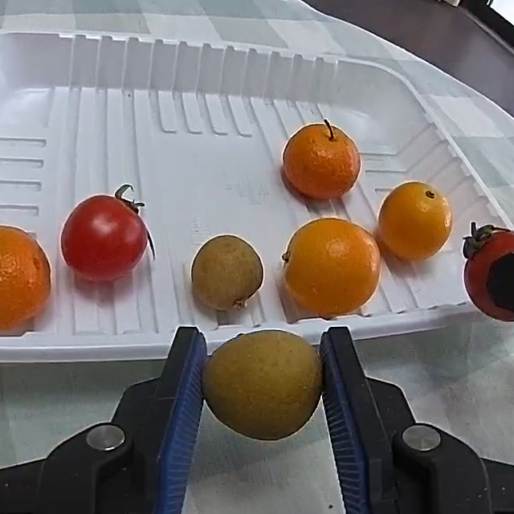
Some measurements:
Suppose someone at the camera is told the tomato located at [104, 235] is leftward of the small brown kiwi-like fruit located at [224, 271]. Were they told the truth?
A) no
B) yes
B)

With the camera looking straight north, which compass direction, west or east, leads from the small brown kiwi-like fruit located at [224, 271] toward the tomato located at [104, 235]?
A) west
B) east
A)

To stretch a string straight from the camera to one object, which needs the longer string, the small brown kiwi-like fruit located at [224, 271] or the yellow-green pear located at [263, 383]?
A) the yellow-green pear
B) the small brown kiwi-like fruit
B)

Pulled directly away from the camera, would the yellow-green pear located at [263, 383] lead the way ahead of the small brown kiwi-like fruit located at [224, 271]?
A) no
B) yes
A)

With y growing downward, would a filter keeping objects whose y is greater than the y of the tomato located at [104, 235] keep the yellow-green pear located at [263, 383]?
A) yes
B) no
A)

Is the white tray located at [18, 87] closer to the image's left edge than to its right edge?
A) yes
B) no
A)

